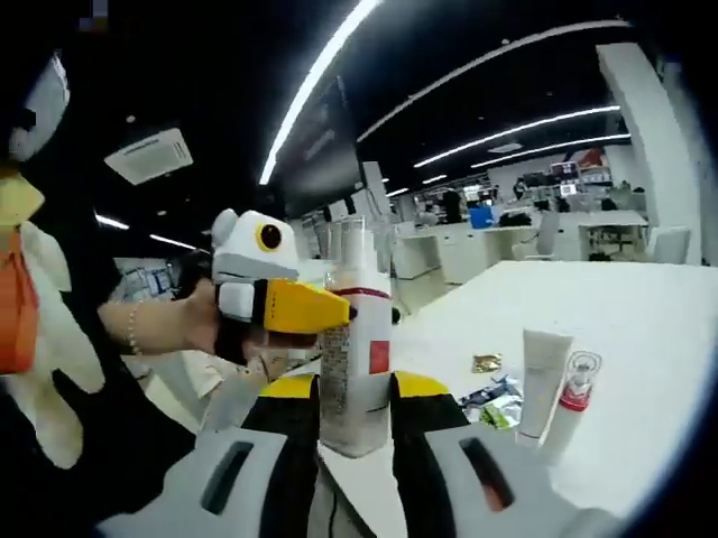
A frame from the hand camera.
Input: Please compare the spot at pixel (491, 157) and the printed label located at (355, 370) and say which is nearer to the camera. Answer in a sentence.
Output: When the spot at pixel (491, 157) and the printed label located at (355, 370) are compared by distance to the camera, the closer is the printed label located at (355, 370).
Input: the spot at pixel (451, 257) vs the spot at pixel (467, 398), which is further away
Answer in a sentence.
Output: Of the spot at pixel (451, 257) and the spot at pixel (467, 398), the more remote from the camera is the spot at pixel (451, 257).
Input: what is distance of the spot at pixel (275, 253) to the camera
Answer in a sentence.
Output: The distance between the camera and the spot at pixel (275, 253) comes out to 20.7 cm.
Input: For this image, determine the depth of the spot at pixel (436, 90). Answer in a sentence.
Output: The image puts the spot at pixel (436, 90) at a depth of 242.8 cm.
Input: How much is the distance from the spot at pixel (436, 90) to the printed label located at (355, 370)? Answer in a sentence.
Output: The vector from the spot at pixel (436, 90) to the printed label located at (355, 370) has a length of 360.5 cm.
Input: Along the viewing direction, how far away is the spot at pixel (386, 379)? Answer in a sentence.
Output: The camera is separated from the spot at pixel (386, 379) by 9.9 cm.
